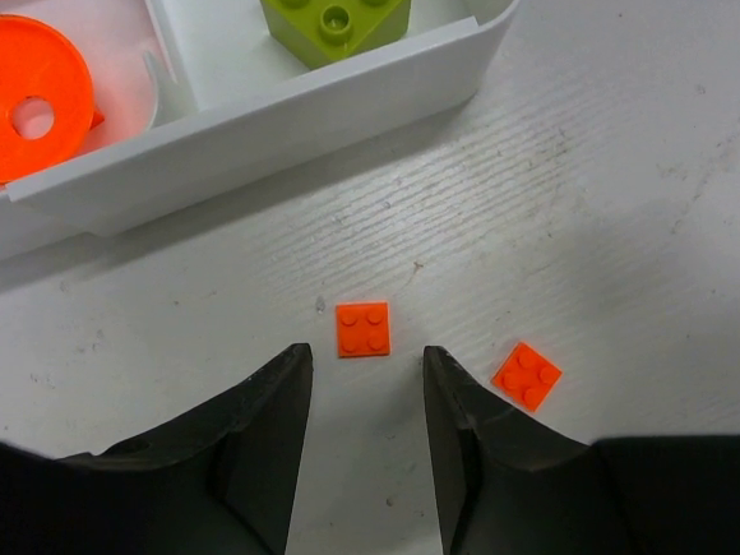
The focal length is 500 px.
Compared with the white plastic tray @ <258, 102>, the jaws are further to the right in the image.
In the image, the sideways direction toward the lego @ <327, 26> for the gripper is left.
